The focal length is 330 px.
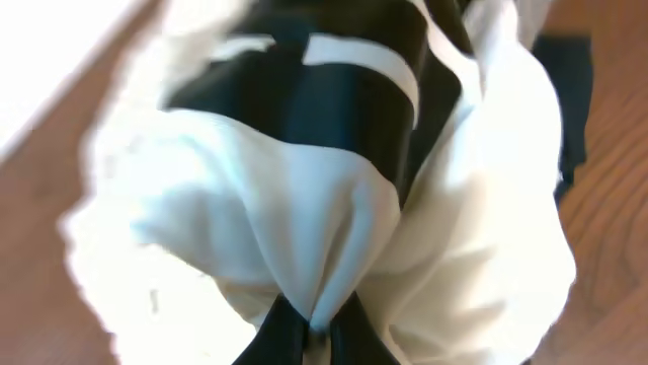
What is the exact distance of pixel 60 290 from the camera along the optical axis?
34.1 centimetres

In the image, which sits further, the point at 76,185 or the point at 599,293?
the point at 76,185

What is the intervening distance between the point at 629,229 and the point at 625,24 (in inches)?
5.57

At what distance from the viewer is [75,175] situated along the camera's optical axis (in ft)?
1.203

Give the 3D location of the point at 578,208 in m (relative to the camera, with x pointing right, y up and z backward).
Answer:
(0.170, -0.018, -0.214)

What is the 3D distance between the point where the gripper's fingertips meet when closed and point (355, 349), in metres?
0.039

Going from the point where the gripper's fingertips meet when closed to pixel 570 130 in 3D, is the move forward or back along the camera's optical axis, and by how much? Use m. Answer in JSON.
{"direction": "forward", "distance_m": 0.126}

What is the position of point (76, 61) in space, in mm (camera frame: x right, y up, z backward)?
(-293, 143, -390)

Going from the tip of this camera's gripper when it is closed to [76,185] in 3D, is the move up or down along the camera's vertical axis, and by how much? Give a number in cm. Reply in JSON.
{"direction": "up", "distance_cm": 3.0}

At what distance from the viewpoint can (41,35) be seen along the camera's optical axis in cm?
35.0

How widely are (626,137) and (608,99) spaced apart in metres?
0.028

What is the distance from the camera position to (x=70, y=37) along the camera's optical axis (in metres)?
0.368

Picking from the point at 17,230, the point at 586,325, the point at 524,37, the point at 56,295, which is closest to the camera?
the point at 586,325

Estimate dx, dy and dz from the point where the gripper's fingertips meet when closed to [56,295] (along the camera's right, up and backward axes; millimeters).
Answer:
(-277, -85, -246)

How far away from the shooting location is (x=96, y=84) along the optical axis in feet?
1.261

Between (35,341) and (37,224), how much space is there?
123 mm

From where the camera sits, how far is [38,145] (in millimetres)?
394

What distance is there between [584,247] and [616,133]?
3.12 inches

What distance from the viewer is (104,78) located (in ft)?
1.254

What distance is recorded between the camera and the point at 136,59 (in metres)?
0.369

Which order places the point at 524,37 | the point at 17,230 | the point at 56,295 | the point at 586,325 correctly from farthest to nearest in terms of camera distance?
the point at 17,230 → the point at 56,295 → the point at 524,37 → the point at 586,325

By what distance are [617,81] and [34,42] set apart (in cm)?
53.2

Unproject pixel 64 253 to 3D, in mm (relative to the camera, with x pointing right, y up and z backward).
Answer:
(-275, -78, -349)

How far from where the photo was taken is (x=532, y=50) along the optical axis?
235mm

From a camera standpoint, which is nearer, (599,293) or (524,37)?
(599,293)
